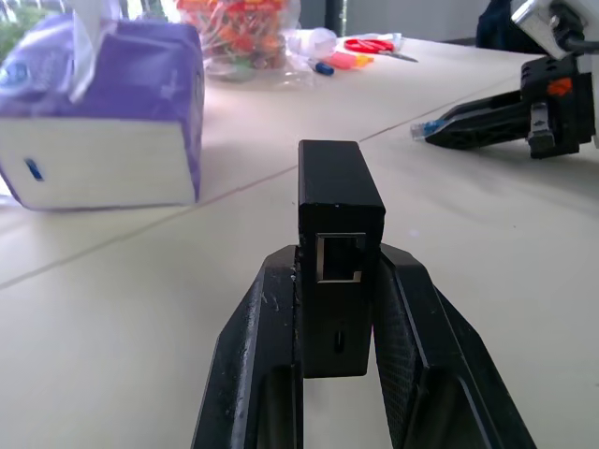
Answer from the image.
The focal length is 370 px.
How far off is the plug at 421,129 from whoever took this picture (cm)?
31.0 cm
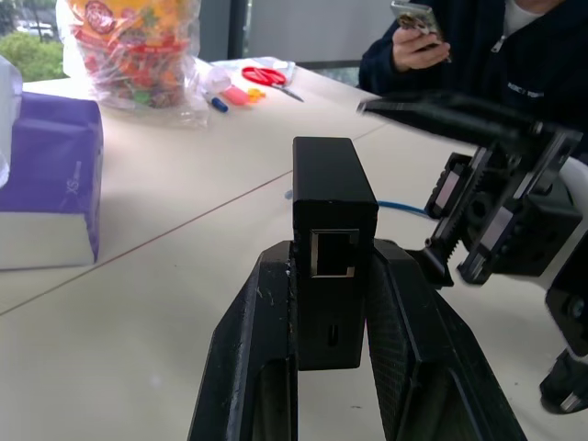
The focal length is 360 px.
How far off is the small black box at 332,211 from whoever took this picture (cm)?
8.3 cm
